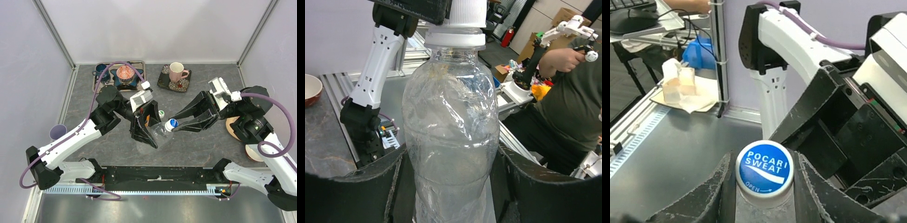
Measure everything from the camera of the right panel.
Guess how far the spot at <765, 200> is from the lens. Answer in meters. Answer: 0.129
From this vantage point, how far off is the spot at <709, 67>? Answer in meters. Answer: 1.146
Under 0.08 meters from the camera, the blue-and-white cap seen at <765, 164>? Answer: no
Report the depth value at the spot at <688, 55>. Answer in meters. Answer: 1.145
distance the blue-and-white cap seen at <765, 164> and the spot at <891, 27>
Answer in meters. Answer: 0.106
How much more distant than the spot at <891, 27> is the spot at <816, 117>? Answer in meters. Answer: 0.064
